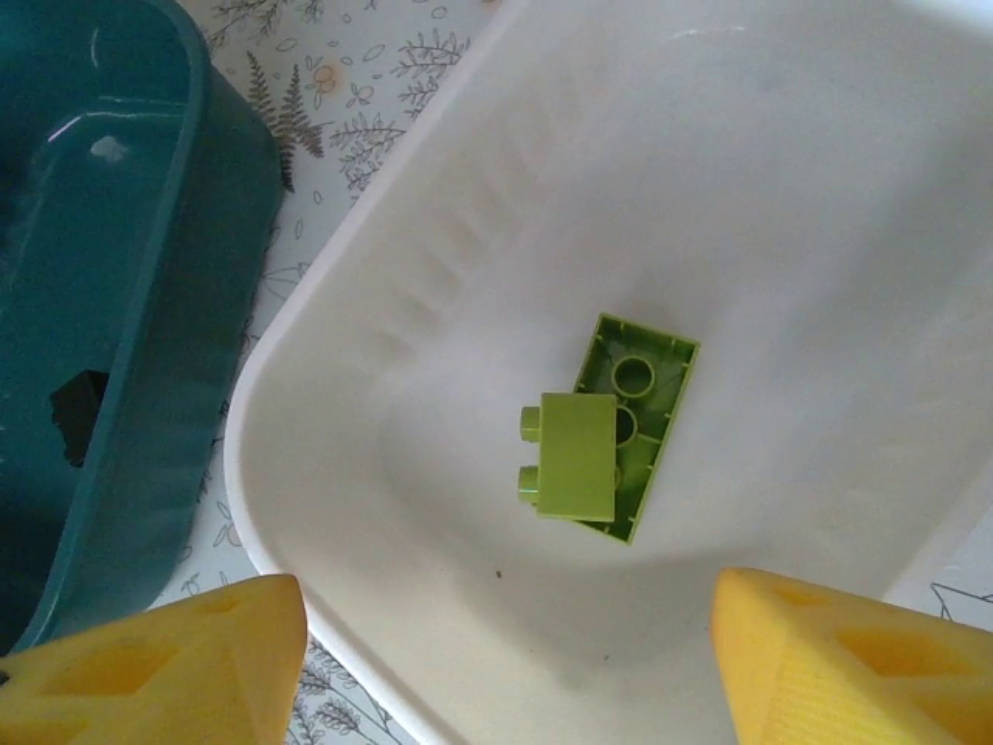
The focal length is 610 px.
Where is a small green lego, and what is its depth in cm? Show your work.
Pixel: (570, 485)
Edge pixels: (566, 516), (569, 392)
Size in pixels = sqrt((569 - 566)^2 + (516 - 392)^2) = 124 px
Real size: about 3.1 cm
Distance = focal length * real size / size in pixels = 610 * 3.1 / 124 = 15.2 cm
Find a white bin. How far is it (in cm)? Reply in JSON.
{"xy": [756, 179], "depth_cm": 20.6}
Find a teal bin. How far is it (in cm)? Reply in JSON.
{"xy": [140, 166], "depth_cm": 27.6}
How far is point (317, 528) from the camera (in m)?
0.179
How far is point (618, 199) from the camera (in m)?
0.217
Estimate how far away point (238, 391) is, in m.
0.169
